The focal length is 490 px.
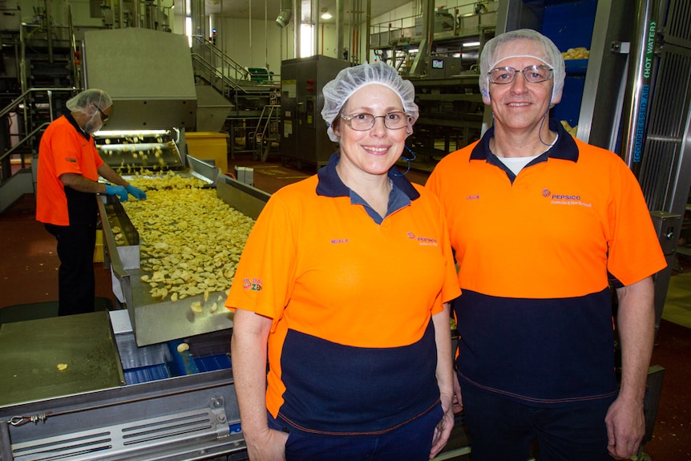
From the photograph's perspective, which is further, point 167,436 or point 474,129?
point 474,129

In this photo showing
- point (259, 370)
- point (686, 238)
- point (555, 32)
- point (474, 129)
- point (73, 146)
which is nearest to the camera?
point (259, 370)

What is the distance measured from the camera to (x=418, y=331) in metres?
1.21

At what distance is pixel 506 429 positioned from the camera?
143 centimetres

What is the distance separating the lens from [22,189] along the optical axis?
657 centimetres

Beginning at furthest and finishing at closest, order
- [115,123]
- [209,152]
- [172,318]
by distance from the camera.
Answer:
[209,152], [115,123], [172,318]

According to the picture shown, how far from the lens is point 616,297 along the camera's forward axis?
6.00ft

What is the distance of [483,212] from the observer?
1.42 m

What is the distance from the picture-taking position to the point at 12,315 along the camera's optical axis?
345cm

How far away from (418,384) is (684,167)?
5.65 feet

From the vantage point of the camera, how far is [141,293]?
6.31ft

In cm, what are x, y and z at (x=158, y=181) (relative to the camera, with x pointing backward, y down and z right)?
(-428, -42, -162)

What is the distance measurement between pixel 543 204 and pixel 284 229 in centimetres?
73

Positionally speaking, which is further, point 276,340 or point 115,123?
point 115,123

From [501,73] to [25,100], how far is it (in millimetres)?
6825

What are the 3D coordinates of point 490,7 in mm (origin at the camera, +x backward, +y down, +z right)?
(-11922, -5387, 3517)

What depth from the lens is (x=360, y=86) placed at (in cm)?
125

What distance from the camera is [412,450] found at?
4.03 feet

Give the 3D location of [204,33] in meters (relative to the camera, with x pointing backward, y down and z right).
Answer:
(-13.52, -5.40, -3.86)

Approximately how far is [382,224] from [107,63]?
3.98 m

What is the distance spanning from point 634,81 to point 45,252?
5.50 m

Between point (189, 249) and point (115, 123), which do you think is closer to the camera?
point (189, 249)

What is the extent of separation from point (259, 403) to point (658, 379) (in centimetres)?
196
